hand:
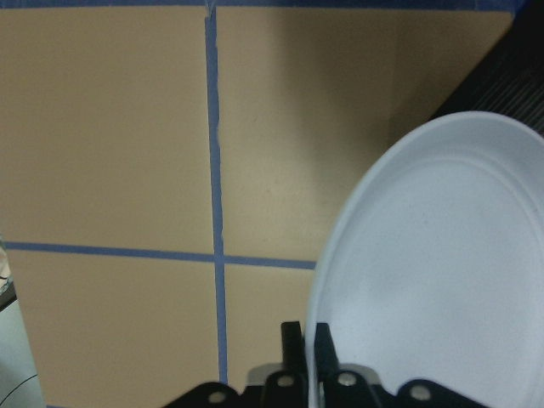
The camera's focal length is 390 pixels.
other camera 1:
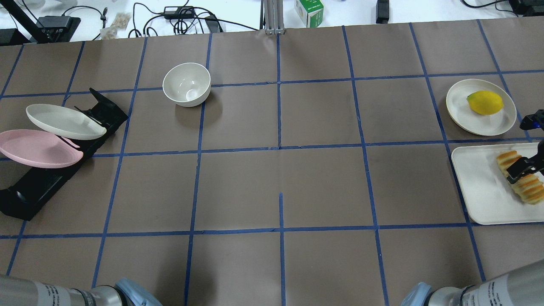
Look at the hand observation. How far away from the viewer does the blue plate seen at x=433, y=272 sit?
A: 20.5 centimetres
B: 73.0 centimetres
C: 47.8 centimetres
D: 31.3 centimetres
A

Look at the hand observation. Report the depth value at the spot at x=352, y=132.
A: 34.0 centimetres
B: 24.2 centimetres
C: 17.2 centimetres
A

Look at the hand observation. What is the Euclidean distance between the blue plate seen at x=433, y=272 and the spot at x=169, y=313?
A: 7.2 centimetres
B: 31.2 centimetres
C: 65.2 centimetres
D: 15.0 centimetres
B

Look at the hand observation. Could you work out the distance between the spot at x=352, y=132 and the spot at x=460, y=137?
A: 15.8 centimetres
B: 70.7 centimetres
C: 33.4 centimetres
A

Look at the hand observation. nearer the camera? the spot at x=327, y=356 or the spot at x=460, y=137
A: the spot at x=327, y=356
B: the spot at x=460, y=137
A

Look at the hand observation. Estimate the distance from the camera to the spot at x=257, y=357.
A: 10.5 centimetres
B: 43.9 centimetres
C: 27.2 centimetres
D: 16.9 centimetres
B

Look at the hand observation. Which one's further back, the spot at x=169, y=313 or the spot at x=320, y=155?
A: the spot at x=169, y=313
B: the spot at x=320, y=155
A

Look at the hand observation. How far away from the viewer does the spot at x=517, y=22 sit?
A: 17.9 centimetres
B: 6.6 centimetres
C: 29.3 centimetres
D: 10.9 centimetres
C

